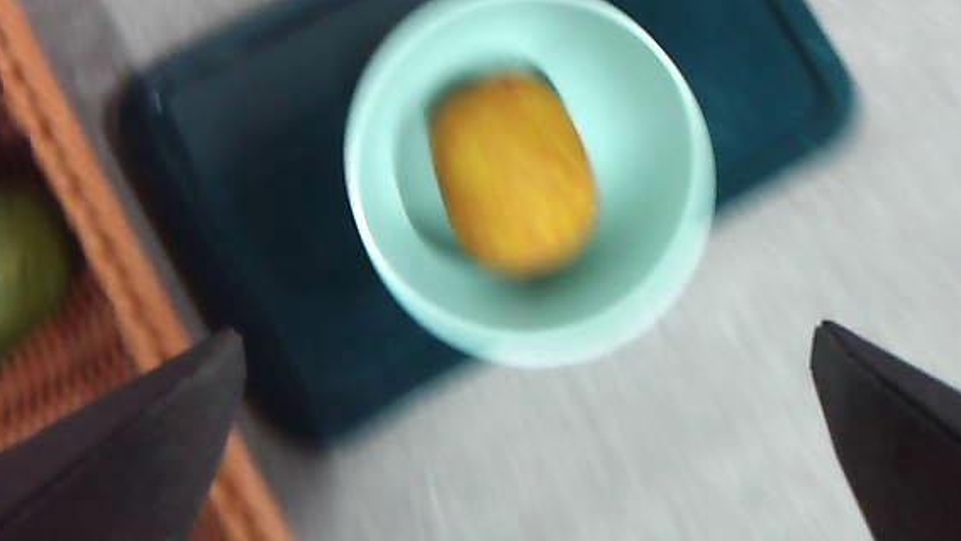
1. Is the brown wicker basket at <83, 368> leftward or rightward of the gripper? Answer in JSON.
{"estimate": "left"}
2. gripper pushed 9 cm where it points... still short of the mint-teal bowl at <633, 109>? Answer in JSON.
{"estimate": true}
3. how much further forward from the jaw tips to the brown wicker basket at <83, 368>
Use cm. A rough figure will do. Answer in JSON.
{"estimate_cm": 13}
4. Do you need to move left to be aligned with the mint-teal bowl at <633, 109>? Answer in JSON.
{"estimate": false}
